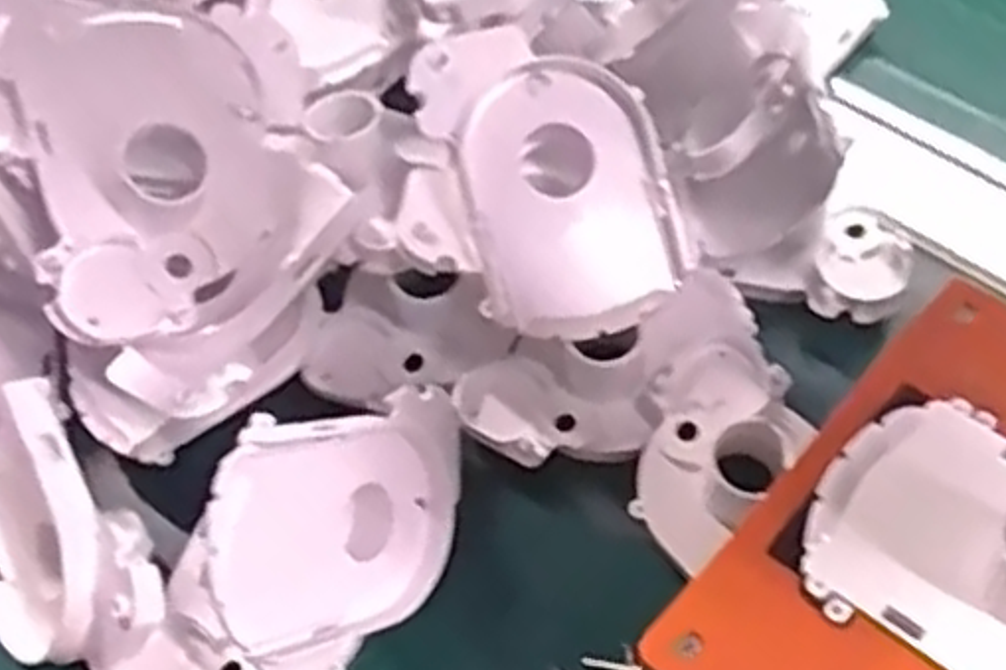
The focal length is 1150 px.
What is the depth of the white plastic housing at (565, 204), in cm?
37.7
